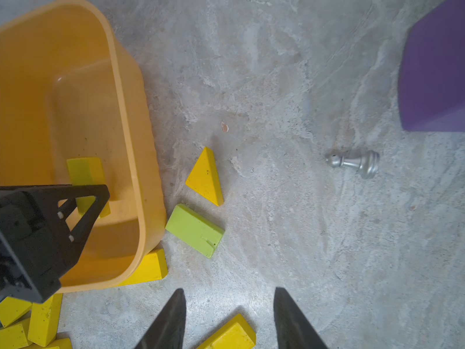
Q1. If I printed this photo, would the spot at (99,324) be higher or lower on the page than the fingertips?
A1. The spot at (99,324) is lower in the photo.

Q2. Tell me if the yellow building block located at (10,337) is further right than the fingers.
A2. no

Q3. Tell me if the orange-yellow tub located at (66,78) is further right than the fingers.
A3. no

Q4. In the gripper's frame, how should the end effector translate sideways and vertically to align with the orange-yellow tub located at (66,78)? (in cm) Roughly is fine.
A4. Shift 21 centimeters left and 9 centimeters up.

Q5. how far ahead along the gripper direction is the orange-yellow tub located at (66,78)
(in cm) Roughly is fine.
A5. Looks like 21 centimeters.

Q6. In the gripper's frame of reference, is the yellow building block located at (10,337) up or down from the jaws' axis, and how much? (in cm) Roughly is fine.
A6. Move the gripper 21 centimeters down.

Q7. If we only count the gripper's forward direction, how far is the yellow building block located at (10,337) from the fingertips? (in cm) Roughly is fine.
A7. About 9 centimeters.

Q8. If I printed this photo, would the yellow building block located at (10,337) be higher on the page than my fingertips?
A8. No.

